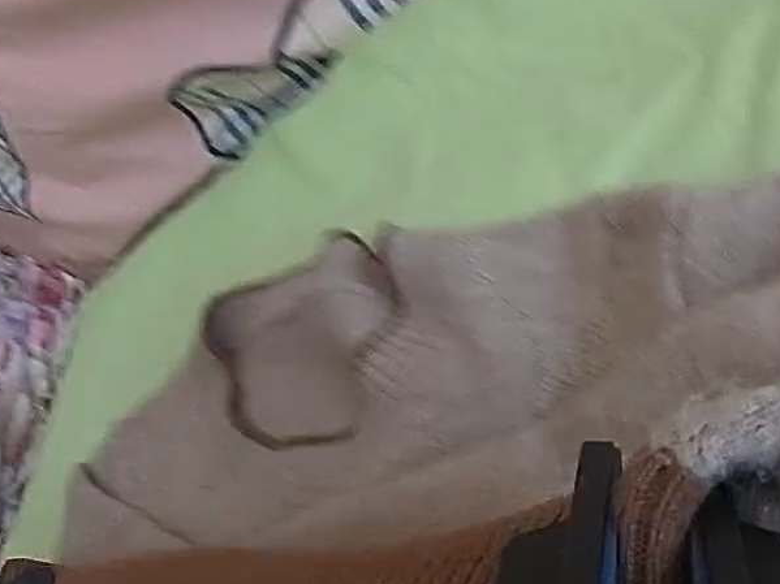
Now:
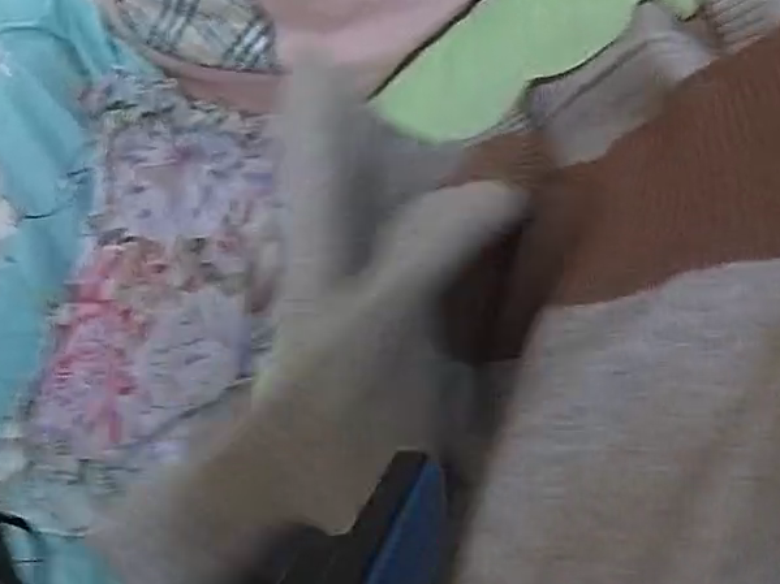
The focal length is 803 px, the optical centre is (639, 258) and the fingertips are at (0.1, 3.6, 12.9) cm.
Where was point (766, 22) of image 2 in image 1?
[439, 293]
